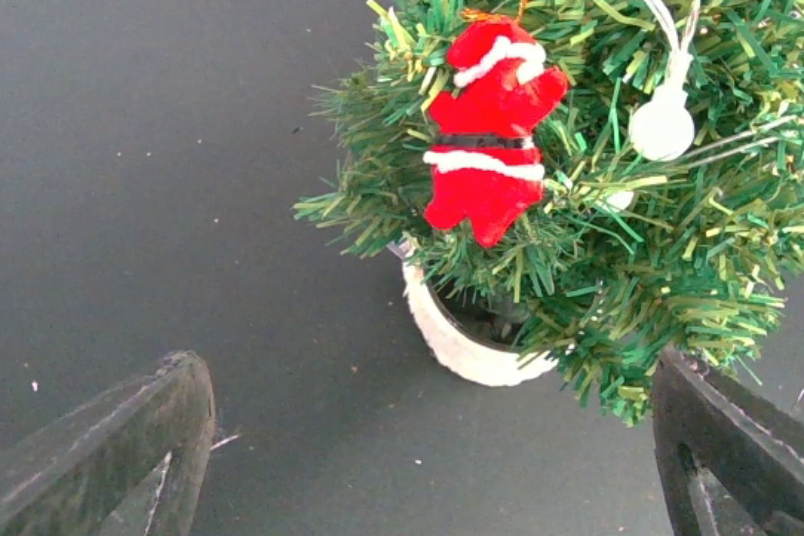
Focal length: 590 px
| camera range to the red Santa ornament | 0.15 m |
